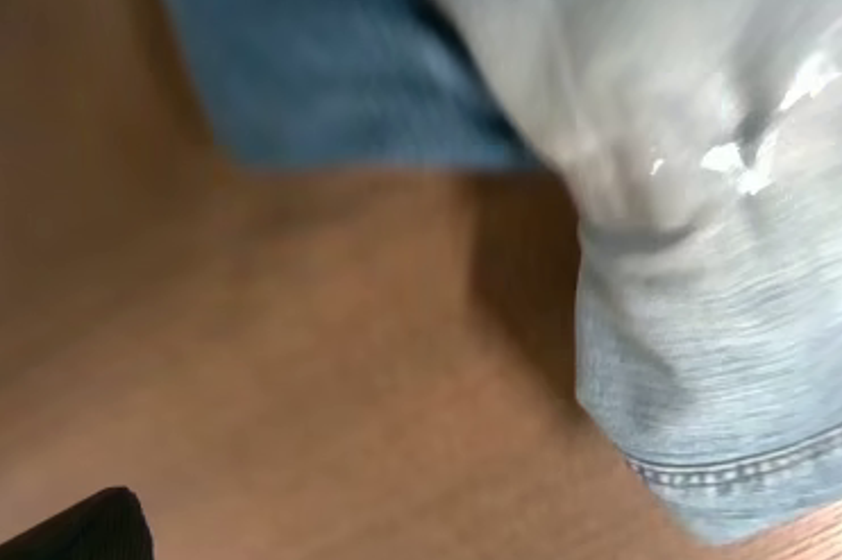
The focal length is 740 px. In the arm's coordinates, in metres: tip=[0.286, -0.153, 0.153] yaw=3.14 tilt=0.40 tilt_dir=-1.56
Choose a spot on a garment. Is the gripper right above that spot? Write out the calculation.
Garment: pixel (334, 78)
Going straight down, the gripper lands at: (501, 346)
Gap right in the picture ≈ -0.047 m
Gap up in the picture ≈ 0.082 m
Picture right, in the arm's axes = (cos(yaw), sin(yaw)) = (cos(3.14), sin(3.14)) = (-1.000, 0.002)
Picture up, in the arm's axes = (-sin(yaw), cos(yaw)) = (-0.002, -1.000)
Move = gap right × picture right + gap up × picture up = -0.047 × (-1.000, 0.002) + 0.082 × (-0.002, -1.000) = (0.047, -0.082) m
New position = tip + move = (0.286, -0.153) + (0.047, -0.082) = (0.333, -0.235) m
Distance to move = √(0.047² + (-0.082)²) = 0.095 m
Lined up (within 0.02 m)? 0.095 ≥ 0.02, so no
